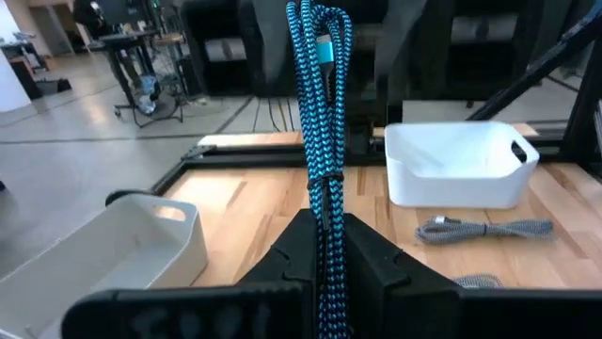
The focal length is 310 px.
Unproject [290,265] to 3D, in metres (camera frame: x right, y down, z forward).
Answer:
(-0.003, 0.021, 0.068)

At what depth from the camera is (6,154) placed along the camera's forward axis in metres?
3.193

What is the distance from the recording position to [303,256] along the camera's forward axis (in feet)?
0.235

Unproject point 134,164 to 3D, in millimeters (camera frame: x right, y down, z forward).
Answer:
(-1520, -70, 2712)

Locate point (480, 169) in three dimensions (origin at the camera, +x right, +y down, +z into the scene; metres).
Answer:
(0.312, -0.005, 0.535)

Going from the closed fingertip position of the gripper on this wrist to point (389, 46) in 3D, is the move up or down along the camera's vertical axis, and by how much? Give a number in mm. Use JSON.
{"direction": "up", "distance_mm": 67}

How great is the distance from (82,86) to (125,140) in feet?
7.876

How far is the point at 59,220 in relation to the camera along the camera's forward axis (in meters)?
2.061

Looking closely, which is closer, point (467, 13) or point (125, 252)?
point (467, 13)

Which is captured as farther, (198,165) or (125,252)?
(198,165)

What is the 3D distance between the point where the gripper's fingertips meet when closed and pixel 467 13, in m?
0.130

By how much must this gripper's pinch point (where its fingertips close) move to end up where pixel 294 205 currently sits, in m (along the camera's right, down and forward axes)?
(-0.025, 0.037, 0.398)

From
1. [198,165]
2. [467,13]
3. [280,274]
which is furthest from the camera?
[198,165]

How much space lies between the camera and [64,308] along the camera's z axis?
1.183ft

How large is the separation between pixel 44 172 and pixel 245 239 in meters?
3.267

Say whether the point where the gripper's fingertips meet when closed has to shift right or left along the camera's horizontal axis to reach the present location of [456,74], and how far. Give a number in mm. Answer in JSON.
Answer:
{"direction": "right", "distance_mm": 68}

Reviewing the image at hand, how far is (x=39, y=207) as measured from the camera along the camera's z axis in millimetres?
2250

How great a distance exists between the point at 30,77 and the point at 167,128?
241.3cm

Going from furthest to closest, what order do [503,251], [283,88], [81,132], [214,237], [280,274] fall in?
[81,132] → [214,237] → [503,251] → [283,88] → [280,274]

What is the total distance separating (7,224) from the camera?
81.83 inches

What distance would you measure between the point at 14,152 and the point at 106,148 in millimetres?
1109

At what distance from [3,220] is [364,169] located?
2.741 metres

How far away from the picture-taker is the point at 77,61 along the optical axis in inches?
194.36

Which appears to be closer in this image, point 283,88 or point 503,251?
point 283,88

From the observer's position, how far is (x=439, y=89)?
15.4 cm

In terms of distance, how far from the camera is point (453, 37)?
0.152 meters

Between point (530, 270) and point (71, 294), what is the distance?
0.543 metres
